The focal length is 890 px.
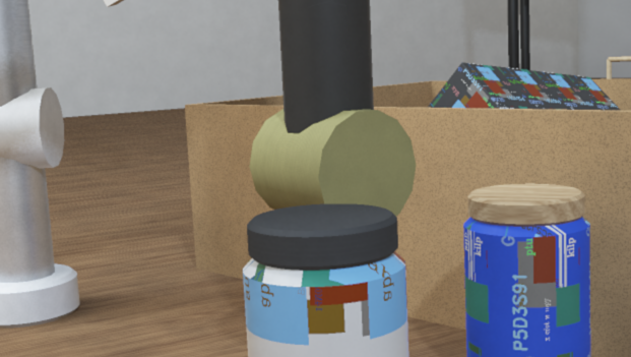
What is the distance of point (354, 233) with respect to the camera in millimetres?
328

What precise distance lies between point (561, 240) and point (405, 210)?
206mm

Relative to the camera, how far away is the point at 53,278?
2.531 feet

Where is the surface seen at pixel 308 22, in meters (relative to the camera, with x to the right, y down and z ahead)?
(-0.004, -0.083, 0.475)

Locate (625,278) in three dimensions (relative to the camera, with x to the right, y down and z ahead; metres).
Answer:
(0.204, 0.066, 0.586)

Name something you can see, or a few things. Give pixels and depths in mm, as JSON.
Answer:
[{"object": "jar", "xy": [327, 318], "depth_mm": 328}]

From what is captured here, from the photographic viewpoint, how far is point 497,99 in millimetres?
766

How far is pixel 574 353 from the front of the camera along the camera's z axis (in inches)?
21.06

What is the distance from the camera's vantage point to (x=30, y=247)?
2.505 feet

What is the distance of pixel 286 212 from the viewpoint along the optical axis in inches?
14.51

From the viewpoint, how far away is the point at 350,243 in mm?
328

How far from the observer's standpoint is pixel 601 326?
60.3cm

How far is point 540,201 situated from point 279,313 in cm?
24.0
